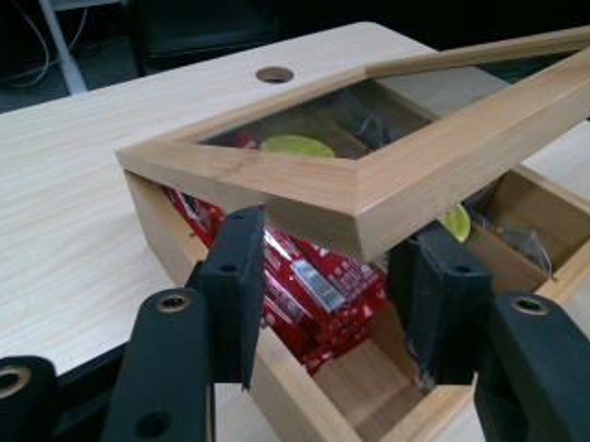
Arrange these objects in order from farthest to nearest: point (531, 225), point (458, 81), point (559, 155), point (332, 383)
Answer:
point (559, 155)
point (531, 225)
point (458, 81)
point (332, 383)

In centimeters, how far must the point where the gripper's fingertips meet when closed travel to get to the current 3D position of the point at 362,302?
10.9

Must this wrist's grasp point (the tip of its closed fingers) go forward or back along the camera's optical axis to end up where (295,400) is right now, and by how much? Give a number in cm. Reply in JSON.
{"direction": "forward", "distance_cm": 5.1}

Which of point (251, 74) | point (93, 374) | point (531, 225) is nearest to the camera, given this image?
point (93, 374)

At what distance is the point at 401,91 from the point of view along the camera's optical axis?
0.30 m

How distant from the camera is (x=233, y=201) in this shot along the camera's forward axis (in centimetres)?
15.3

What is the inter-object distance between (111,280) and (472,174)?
0.870 ft

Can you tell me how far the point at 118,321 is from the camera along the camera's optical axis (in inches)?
10.56

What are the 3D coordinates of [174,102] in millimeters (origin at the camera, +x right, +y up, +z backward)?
(-142, 140, -469)

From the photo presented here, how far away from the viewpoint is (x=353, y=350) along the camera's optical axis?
9.84 inches

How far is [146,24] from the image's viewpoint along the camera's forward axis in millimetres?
1171

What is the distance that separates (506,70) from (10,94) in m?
2.04

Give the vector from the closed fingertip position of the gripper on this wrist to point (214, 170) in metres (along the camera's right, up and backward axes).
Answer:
(-0.043, 0.029, -0.055)

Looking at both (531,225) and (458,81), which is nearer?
(458,81)

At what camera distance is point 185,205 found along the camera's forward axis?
254 millimetres

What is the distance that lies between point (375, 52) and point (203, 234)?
46.3 cm

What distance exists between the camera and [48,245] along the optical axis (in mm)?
311

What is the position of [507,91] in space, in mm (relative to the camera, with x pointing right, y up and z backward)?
(86, 52, -160)

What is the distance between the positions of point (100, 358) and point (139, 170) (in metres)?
0.20

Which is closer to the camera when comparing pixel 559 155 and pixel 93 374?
pixel 93 374

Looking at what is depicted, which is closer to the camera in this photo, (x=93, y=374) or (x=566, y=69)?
(x=93, y=374)

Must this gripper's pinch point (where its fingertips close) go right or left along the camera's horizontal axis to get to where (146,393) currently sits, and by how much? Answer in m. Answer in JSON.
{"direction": "left", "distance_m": 0.028}

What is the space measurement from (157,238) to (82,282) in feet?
0.24

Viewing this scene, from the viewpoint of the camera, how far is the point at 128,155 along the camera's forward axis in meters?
0.25

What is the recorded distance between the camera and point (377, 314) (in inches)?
9.27

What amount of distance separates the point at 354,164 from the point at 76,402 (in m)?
0.09

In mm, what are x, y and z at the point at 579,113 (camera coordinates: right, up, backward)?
(105, 40, -146)
